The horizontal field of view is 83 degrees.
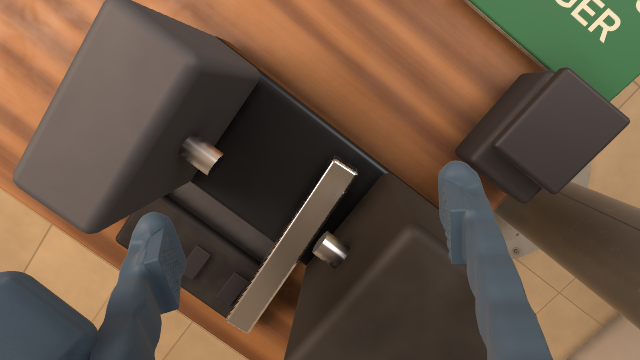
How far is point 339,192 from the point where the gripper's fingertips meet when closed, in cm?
14.8

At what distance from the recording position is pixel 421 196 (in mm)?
332

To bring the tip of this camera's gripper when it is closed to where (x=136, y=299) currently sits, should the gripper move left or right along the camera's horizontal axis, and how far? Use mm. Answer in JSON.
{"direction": "left", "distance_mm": 55}

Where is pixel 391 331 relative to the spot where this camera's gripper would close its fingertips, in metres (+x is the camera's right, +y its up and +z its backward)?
(0.048, -0.072, -0.038)

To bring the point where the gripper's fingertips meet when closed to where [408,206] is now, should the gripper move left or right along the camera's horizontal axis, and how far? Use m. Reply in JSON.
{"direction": "right", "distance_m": 0.063}

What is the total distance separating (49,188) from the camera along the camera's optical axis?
0.209m

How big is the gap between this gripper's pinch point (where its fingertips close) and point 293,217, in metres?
0.159

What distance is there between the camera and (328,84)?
0.367 m

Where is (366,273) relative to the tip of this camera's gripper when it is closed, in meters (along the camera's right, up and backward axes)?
(0.033, -0.037, -0.034)

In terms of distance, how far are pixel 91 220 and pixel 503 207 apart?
2.771ft

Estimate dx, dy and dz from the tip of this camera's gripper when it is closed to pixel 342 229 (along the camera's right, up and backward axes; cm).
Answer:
(2.6, -2.8, -15.0)

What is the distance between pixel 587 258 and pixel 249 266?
50.6cm

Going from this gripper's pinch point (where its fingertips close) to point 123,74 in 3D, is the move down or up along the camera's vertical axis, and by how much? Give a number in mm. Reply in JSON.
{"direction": "up", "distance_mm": 73}

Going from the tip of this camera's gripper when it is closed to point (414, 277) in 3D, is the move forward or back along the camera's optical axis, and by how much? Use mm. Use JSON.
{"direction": "forward", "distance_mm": 29}

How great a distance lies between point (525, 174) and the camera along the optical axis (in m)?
0.320

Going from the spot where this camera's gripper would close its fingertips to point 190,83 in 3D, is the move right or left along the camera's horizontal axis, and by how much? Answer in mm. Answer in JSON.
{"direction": "left", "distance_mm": 63}

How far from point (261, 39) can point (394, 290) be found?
27.6 centimetres

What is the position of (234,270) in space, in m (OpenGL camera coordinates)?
(-0.093, -0.099, -0.395)

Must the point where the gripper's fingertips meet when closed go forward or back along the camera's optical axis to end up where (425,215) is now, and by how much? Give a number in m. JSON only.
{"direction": "forward", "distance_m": 0.069}

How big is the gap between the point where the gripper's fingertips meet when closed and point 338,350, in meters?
0.098
